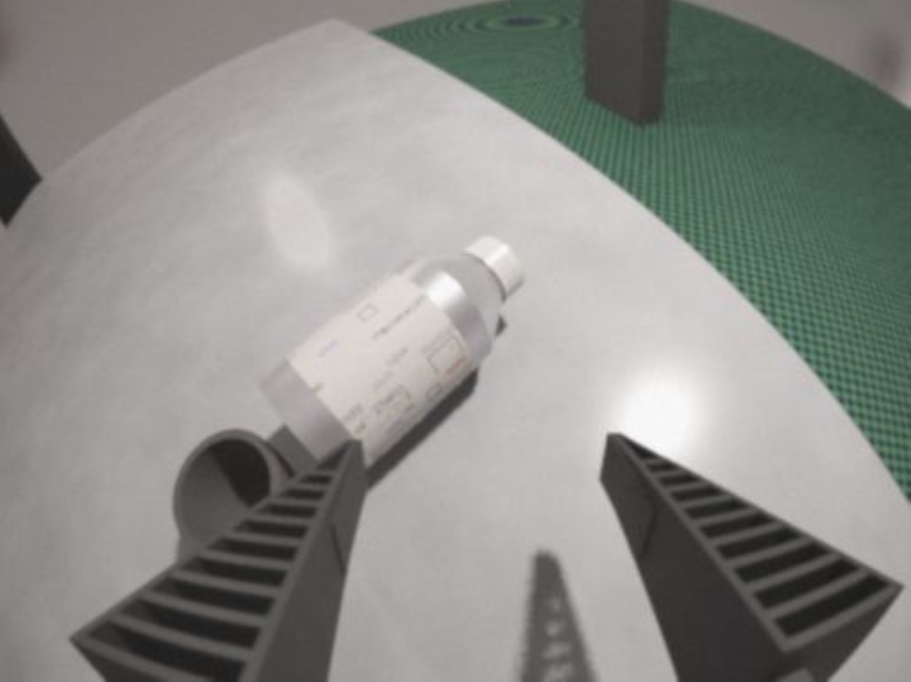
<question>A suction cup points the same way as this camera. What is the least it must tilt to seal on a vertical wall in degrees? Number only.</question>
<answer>53</answer>
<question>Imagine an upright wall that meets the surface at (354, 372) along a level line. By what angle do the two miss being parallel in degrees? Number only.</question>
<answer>62</answer>
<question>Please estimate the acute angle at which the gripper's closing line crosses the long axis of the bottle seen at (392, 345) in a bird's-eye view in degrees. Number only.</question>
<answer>43</answer>
